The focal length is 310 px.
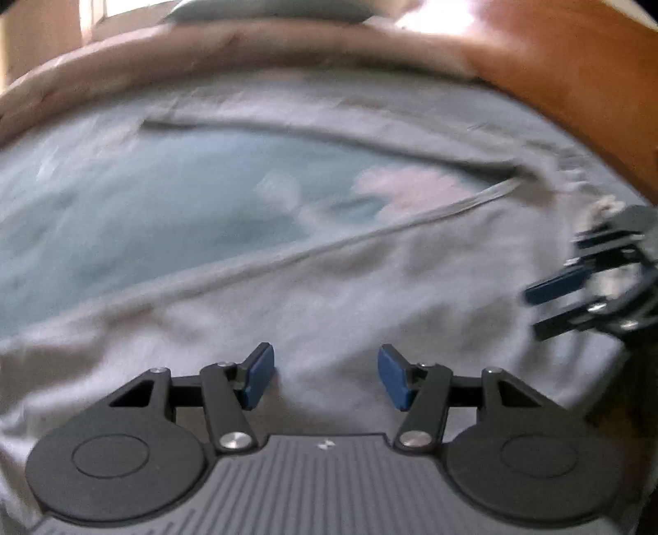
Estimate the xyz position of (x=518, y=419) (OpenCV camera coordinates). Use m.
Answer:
(0.048, 0.035, 0.059)

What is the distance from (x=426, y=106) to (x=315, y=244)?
521mm

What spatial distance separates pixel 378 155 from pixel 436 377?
1.054 ft

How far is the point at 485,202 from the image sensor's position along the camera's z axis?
29.3cm

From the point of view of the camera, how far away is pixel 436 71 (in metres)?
0.879

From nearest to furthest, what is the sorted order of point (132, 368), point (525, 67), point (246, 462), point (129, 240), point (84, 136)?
1. point (246, 462)
2. point (132, 368)
3. point (129, 240)
4. point (84, 136)
5. point (525, 67)

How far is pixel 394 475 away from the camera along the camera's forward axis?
0.049 meters

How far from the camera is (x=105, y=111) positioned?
0.500m

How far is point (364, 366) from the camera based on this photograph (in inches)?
6.51

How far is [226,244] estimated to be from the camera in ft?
0.729

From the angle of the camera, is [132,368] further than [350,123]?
No

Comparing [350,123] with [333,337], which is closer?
[333,337]

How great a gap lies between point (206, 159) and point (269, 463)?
0.336 m

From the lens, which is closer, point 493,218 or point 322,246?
point 322,246

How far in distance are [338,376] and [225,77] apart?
805 millimetres

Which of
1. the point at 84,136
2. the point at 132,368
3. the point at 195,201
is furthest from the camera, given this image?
the point at 84,136

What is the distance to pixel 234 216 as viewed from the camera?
0.803 feet

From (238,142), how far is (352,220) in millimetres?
202

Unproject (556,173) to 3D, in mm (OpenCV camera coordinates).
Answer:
(400, -180, 395)

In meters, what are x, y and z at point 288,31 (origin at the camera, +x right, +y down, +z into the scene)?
(-0.104, -0.701, 0.661)

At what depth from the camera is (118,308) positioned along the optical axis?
0.172 m

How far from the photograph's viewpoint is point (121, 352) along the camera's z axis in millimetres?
153

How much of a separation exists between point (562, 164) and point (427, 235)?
45.1 centimetres
